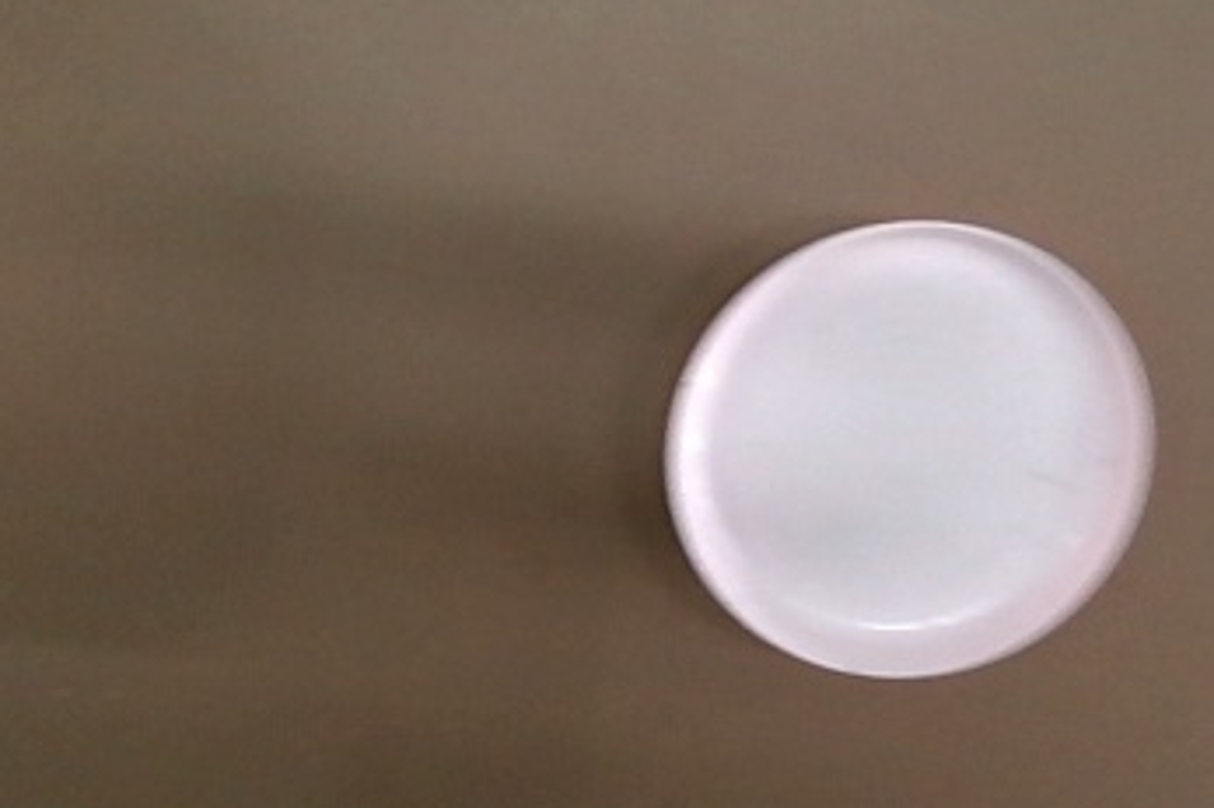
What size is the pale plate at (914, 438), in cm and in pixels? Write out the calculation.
Real span: about 19.2 cm
Edge pixels: (666, 449), (1152, 449)
Span in the image = 1152 - 666 = 486 px
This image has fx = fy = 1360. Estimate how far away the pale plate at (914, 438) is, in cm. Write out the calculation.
Distance from the camera = focal length * real span / span in the image = 1360 * 19.2 / 486 = 53.7 cm
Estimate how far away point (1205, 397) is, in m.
0.549
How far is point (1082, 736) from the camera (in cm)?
58.6
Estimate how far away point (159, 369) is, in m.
0.509
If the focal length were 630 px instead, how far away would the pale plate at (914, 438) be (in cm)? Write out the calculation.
Distance from the camera = focal length * real span / span in the image = 630 * 19.2 / 486 = 24.9 cm
